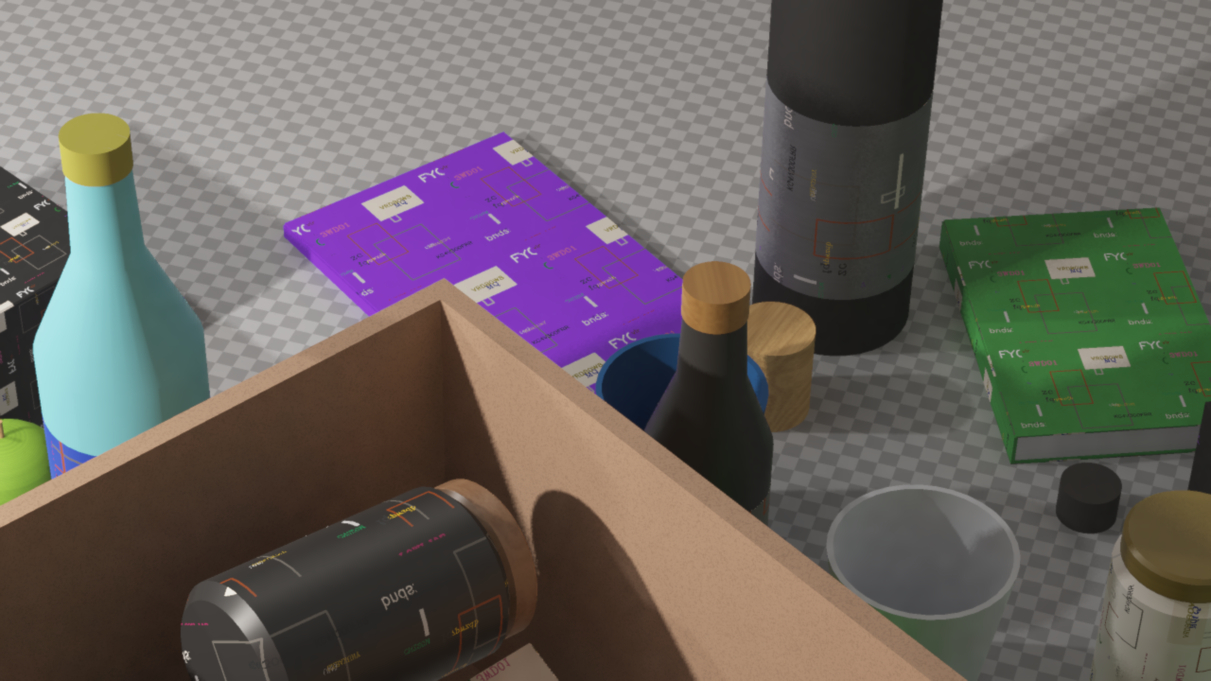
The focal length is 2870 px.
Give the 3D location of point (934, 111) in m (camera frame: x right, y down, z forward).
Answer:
(0.201, -0.140, 1.754)

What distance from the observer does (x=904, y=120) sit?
4.866 feet

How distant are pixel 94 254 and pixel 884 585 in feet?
1.372

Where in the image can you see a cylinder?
(782, 359)

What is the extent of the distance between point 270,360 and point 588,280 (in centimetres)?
18.4

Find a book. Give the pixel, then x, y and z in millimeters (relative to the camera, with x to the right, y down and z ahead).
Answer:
[1082,332], at (260, -4, 1563)

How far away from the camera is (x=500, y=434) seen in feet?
4.166

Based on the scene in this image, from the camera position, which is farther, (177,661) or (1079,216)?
(1079,216)

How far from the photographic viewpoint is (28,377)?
1.492 m

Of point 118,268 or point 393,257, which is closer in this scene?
point 118,268

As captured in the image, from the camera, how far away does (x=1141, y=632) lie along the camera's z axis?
1.285 meters

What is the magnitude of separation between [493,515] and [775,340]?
33.5 centimetres

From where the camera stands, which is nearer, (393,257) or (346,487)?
(346,487)

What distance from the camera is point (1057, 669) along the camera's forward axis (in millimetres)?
1397

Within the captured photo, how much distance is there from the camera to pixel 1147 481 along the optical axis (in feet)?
4.926

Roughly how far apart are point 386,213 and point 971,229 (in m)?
0.335

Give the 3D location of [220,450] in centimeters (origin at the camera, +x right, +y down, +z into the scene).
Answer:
(-16.2, 4.7, 121.2)

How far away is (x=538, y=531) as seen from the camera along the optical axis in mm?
1280

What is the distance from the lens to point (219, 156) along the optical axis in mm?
1706
